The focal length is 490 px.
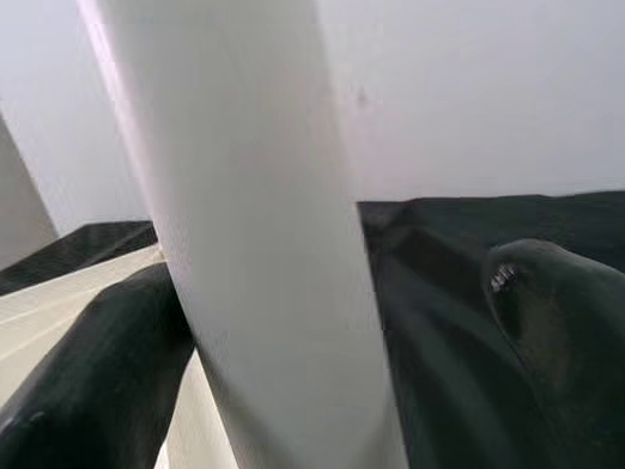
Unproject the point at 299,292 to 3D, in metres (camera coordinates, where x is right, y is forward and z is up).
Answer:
(-0.002, 0.073, -0.009)

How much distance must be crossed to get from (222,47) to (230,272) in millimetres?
31

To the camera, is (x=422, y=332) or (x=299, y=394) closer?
(x=299, y=394)

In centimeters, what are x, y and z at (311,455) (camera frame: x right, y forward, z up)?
(0.0, 8.1, -3.7)

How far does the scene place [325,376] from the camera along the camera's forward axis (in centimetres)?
7.7

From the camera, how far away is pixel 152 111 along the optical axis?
0.066 metres

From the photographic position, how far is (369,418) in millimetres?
83

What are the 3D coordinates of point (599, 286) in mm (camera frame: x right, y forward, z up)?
(43, 72, -8)

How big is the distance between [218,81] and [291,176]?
0.016 metres

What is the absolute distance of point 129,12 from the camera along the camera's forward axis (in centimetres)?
6.2

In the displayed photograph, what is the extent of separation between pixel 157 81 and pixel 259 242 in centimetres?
2.6

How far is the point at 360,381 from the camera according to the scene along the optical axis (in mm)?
81

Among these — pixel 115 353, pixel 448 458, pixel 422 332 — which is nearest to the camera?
pixel 115 353

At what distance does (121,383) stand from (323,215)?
0.037m

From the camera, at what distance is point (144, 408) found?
0.230 feet

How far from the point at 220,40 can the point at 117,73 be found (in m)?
0.017

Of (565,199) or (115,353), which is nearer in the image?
(115,353)

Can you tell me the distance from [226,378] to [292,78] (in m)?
0.049

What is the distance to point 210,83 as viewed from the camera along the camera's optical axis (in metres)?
0.063

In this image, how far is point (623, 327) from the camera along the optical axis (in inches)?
2.56

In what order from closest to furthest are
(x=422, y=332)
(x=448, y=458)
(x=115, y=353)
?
(x=115, y=353)
(x=448, y=458)
(x=422, y=332)

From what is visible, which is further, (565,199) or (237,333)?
(565,199)

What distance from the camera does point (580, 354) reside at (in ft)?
0.228
